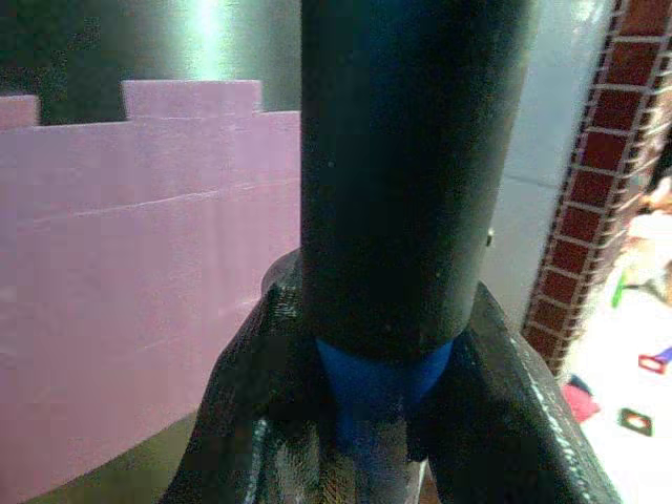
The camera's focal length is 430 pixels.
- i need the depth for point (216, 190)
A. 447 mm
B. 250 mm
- A
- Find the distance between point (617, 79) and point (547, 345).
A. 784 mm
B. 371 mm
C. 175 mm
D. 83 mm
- B
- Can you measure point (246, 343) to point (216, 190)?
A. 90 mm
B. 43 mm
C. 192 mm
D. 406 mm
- D
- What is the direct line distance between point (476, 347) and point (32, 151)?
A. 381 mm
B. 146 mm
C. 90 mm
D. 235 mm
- A
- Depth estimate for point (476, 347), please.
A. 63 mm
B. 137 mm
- A
